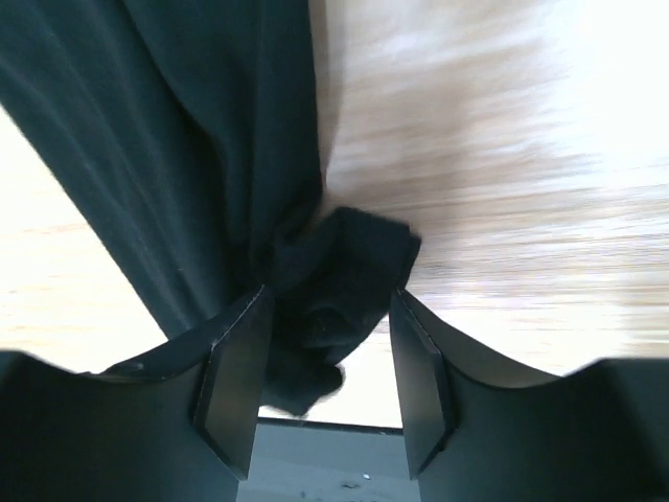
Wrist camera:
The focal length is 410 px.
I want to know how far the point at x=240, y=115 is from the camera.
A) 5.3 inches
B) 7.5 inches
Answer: A
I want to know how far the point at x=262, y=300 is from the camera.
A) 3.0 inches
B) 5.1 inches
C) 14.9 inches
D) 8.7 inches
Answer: B
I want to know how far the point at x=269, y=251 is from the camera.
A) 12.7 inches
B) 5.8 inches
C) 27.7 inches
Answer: B
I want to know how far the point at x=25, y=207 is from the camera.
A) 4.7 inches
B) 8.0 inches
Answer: B
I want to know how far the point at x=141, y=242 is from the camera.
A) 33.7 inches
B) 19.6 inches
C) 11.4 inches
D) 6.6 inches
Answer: D
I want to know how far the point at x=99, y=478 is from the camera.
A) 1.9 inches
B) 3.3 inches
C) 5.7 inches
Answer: A
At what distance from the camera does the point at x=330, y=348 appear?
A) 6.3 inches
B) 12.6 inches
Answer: A
